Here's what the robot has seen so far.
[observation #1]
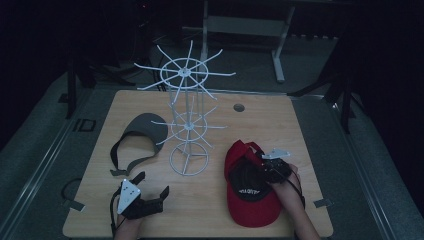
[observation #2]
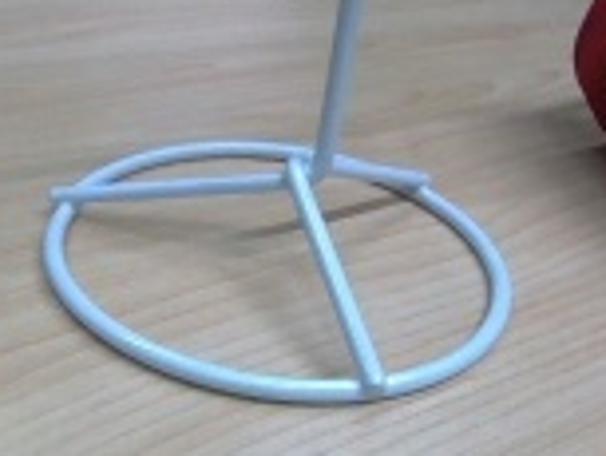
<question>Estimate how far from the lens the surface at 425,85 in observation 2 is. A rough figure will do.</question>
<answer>408 mm</answer>
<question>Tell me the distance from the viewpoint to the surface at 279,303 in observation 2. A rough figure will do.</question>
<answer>238 mm</answer>
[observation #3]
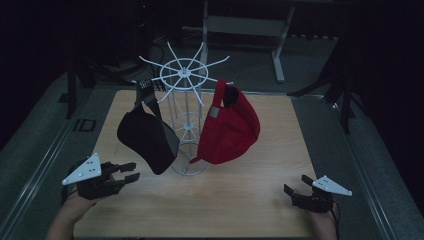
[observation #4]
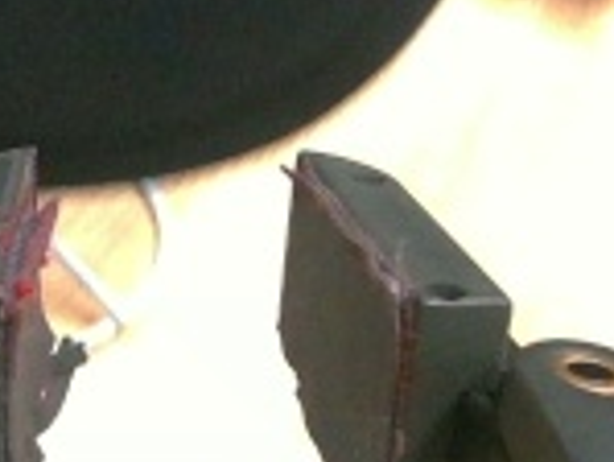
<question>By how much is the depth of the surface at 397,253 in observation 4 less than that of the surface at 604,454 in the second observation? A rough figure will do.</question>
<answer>117 mm</answer>
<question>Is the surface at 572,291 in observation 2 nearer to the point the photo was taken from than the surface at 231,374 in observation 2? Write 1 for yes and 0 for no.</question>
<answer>0</answer>
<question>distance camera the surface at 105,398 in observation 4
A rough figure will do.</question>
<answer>267 mm</answer>
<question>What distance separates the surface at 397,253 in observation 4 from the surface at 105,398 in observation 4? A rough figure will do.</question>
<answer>199 mm</answer>
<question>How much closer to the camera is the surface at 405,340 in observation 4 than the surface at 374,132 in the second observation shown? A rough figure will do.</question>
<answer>270 mm</answer>
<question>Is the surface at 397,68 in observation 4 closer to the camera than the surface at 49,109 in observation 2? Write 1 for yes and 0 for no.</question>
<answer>0</answer>
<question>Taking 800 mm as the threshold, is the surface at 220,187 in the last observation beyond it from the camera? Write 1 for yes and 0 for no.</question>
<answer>0</answer>
